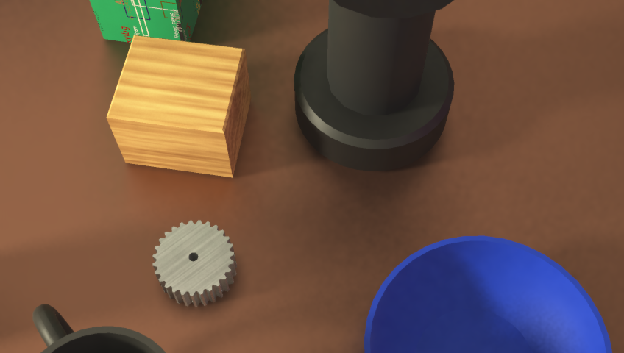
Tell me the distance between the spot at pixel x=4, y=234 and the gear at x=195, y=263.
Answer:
123 mm
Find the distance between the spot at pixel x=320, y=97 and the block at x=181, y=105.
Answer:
84 mm
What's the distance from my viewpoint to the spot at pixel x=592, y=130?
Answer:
504 mm
